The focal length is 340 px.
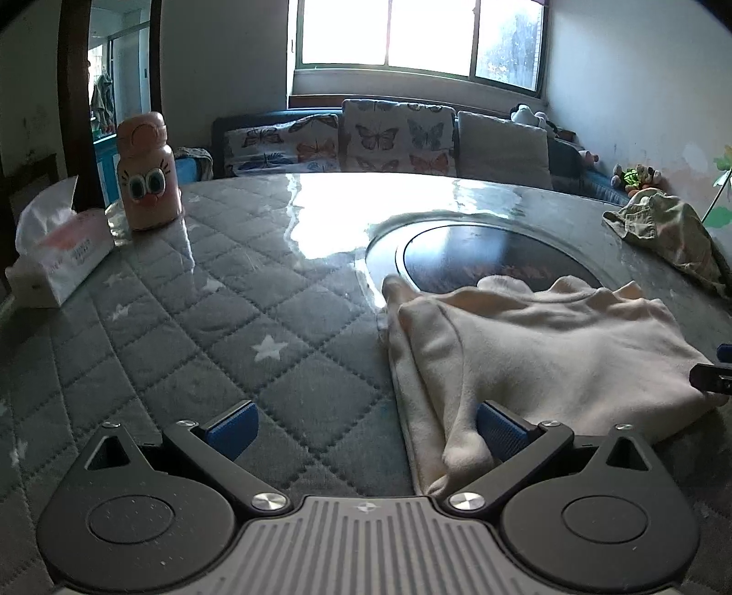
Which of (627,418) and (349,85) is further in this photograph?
(349,85)

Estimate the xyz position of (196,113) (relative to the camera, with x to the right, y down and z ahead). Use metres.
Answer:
(-0.987, -1.193, 1.486)

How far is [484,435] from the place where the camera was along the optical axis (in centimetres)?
12.7

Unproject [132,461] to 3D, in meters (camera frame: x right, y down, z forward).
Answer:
(-0.056, 0.033, 0.062)

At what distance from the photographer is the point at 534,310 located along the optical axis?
0.224 m

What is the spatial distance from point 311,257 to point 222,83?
1.864m

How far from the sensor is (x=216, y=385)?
0.182 metres

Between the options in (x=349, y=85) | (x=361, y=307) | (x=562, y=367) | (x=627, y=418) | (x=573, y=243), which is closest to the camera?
(x=627, y=418)

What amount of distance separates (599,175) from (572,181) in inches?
8.01

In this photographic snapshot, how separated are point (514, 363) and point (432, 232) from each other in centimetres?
23.6

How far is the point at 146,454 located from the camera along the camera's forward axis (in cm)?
7.3

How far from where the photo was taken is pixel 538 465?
69mm

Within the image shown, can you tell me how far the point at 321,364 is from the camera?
20.2 cm

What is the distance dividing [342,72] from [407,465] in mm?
2599

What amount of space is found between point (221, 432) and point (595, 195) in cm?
229.2

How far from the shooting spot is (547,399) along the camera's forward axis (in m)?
0.155

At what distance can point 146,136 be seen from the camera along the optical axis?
0.288 meters

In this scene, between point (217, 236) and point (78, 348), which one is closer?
point (78, 348)

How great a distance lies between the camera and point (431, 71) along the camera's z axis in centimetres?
208.2

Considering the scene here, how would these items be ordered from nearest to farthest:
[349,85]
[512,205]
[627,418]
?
[627,418] < [512,205] < [349,85]

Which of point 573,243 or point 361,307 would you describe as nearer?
point 361,307

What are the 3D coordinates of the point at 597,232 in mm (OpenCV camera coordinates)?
(363, -144, 441)

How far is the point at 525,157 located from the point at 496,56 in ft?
4.232
